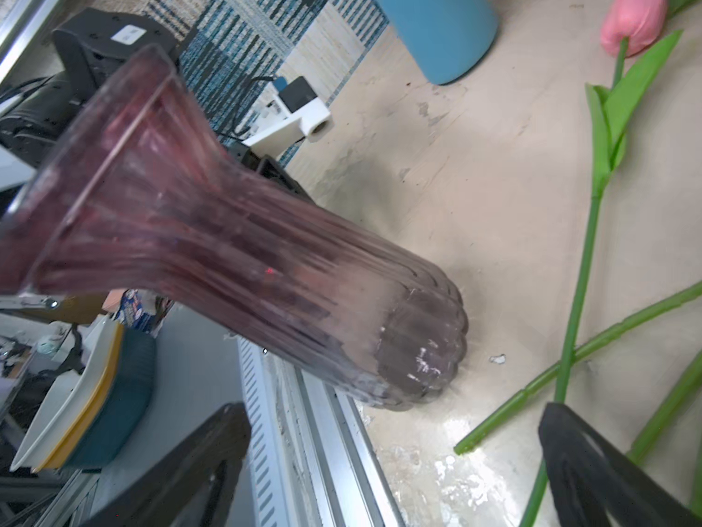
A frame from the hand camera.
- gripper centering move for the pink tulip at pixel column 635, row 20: 6.4 inches to the right; 4.8 inches up
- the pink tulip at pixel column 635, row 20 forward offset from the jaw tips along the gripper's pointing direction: 7.6 inches
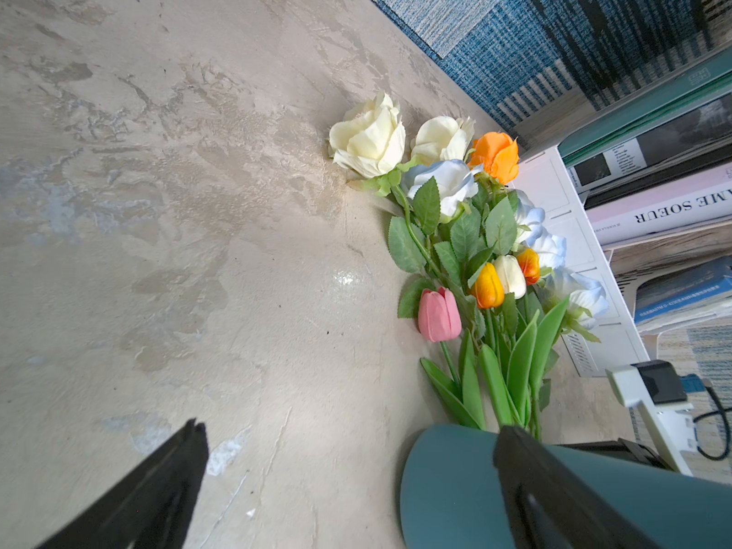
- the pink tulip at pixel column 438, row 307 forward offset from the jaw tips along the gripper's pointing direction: 6.3 inches
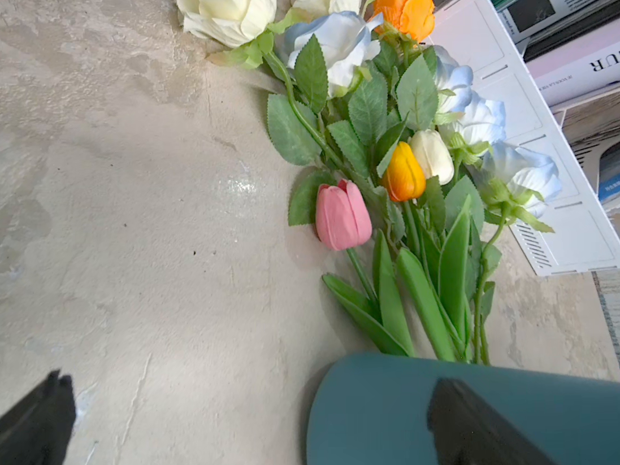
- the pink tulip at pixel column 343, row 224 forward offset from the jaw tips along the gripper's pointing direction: 5.8 inches
